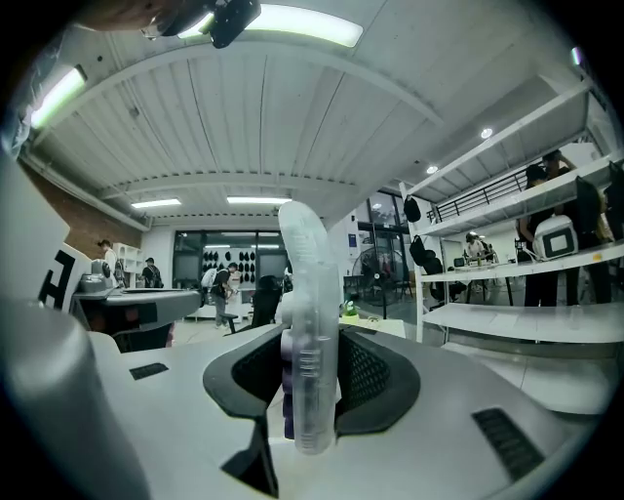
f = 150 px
- real distance pixel (219, 253) to pixel (294, 130): 375 centimetres
- pixel (426, 230) camera depth: 110 centimetres
- pixel (286, 160) or pixel (307, 128) in front: pixel (307, 128)
